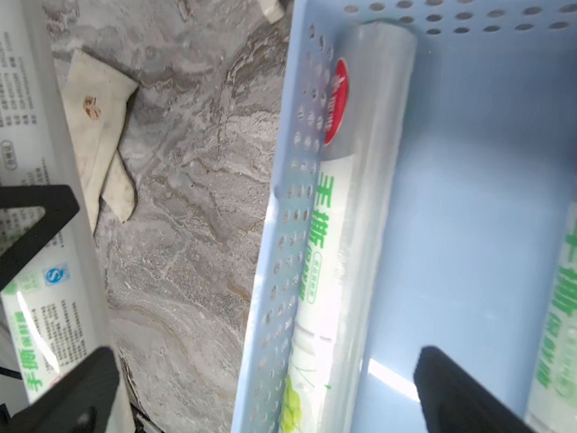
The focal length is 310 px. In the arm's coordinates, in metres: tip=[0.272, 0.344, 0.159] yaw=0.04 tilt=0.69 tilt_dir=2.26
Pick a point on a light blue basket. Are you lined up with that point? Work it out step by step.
Light blue basket: at (505, 72)
Going straight down, the gripper lands at: (355, 289)
Offset right in the picture ≈ 0.086 m
Offset up in the picture ≈ 0.124 m
Picture right, in the arm's axes = (cos(yaw), sin(yaw)) = (cos(0.04), sin(0.04)) = (0.999, 0.040)
Picture up, in the arm's axes = (-sin(yaw), cos(yaw)) = (-0.040, 0.999)
Move = offset right × picture right + offset up × picture up = 0.086 × (0.999, 0.040) + 0.124 × (-0.040, 0.999) = (0.081, 0.127) m
Target = tip + move = (0.272, 0.344) + (0.081, 0.127) = (0.353, 0.471) m
Distance to move = √(0.081² + 0.127²) = 0.151 m
Lined up (within 0.02 m)? 0.151 ≥ 0.02, so no
